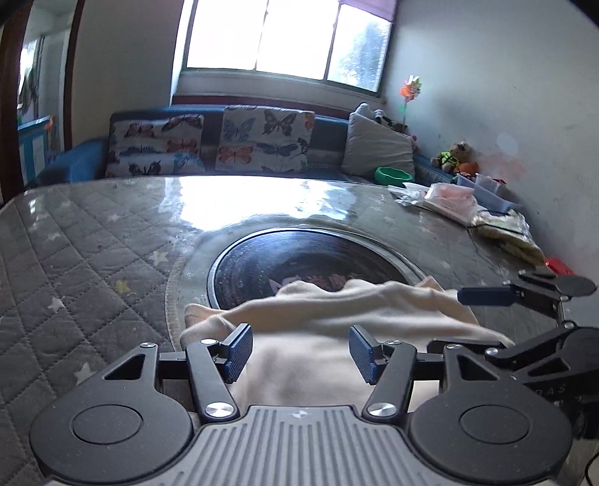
### In this picture, how far from the camera is the spot at x=386, y=61?
Options: 1.19 m | 2.30 m
2.30 m

### the depth at the spot at x=462, y=318?
Options: 0.26 m | 0.46 m
0.26 m

### please estimate depth for the spot at x=407, y=384
Options: 0.16 m | 0.07 m
0.07 m

### Between the spot at x=310, y=55 and the spot at x=386, y=61, how far is it?
Options: 0.84 m | 1.35 m
0.84 m

### For this image, is the camera closer to the spot at x=189, y=179 or not, when compared with the spot at x=458, y=100?
Options: No | Yes
Yes

